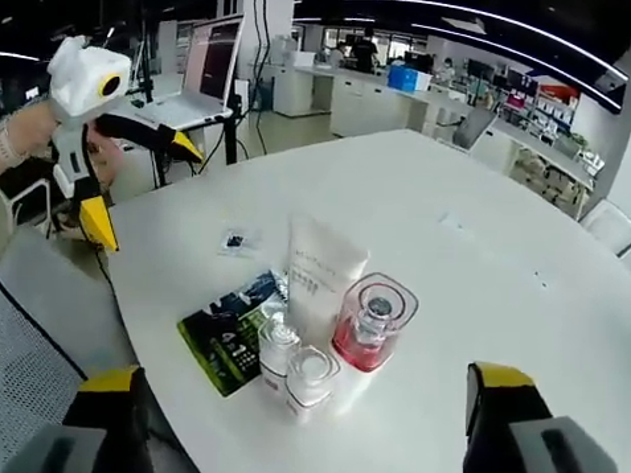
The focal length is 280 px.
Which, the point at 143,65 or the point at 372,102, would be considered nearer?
the point at 143,65

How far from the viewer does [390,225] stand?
0.501m

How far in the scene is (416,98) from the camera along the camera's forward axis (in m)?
2.201

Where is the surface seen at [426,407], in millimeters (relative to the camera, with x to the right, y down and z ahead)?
(120, 181, 240)

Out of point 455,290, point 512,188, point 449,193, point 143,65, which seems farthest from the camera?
point 143,65

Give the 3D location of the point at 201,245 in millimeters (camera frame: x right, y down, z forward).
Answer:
(-178, 13, 411)

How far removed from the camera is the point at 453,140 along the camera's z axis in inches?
74.58

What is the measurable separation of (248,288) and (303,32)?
5908 mm

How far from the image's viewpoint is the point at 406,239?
47.2cm

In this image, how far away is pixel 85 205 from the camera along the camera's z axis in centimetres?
16.5

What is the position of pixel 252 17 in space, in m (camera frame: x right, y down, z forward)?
(-0.842, -3.046, 2.907)

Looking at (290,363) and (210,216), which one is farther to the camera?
(210,216)

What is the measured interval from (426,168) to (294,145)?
2127mm

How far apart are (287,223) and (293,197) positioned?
8.8 centimetres

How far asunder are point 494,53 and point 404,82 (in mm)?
3521

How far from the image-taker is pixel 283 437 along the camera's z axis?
209 mm

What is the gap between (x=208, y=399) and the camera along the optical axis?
0.752 ft

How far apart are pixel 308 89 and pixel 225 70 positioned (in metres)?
3.277

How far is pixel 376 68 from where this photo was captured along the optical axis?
4216 millimetres

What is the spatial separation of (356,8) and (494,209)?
5.859 metres

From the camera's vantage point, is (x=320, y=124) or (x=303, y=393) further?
(x=320, y=124)

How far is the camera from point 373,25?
4424mm

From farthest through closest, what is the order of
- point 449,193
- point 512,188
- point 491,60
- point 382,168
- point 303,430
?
point 491,60
point 512,188
point 382,168
point 449,193
point 303,430
